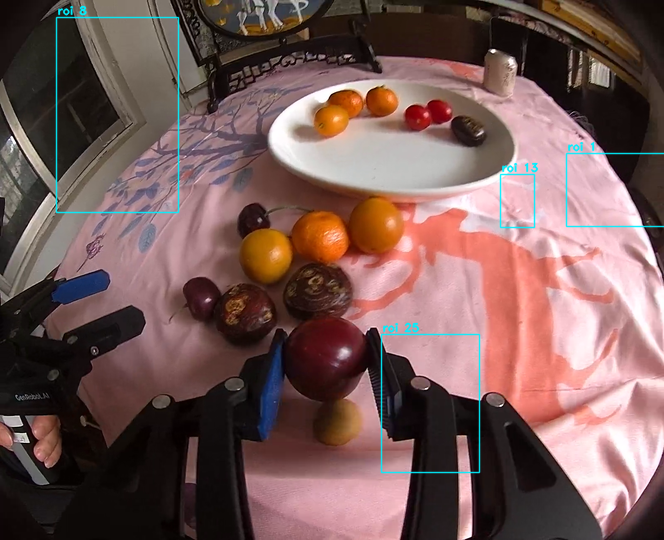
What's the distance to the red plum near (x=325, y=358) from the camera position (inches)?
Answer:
~3.9in
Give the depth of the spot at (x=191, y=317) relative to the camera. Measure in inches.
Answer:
~6.7in
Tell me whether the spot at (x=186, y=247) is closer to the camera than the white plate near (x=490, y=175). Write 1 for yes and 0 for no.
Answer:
0
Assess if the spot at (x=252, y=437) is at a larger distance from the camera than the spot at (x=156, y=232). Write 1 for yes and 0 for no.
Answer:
0
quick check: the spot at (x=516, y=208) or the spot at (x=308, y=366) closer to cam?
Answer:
the spot at (x=308, y=366)
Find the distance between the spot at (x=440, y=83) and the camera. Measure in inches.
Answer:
~13.6in
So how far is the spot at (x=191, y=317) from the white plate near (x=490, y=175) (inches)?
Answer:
~10.0in
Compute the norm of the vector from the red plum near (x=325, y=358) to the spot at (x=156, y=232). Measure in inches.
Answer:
~9.8in
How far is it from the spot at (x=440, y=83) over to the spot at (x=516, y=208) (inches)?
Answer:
~13.6in
